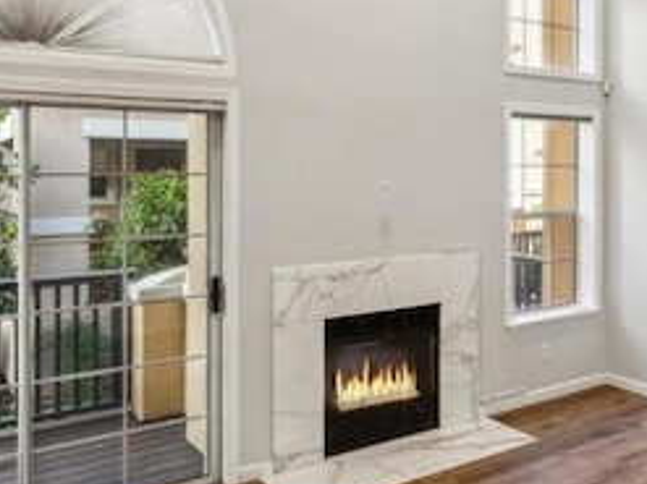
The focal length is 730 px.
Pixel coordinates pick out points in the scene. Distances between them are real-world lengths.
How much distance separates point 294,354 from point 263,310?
33 centimetres

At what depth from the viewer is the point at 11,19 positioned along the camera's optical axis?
11.4 feet

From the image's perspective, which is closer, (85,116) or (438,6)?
(85,116)

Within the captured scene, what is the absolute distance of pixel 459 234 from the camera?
15.7ft

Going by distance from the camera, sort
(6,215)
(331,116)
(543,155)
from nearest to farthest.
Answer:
(6,215)
(331,116)
(543,155)

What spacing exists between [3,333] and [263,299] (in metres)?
1.25

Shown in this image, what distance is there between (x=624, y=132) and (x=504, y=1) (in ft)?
4.71

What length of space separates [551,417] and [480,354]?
2.19 ft

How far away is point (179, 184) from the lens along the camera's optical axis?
3974 mm

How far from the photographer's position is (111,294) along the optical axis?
3836mm

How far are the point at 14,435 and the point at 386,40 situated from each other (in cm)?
293

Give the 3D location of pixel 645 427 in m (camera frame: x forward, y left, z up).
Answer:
(4.69, -2.15, -1.22)

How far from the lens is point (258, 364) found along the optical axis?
417cm

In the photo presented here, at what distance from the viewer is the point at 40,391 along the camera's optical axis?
3743 mm

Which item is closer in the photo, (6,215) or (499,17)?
(6,215)

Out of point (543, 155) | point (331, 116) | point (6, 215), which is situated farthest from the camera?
point (543, 155)

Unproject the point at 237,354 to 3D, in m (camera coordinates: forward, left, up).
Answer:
(4.08, 0.44, -0.59)

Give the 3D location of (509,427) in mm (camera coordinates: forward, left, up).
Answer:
(4819, -1255, -1223)

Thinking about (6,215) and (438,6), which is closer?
(6,215)

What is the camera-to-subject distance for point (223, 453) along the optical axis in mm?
4144

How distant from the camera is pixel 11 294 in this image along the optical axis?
3.63 m

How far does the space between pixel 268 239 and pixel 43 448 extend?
4.84 ft

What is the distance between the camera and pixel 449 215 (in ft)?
15.6
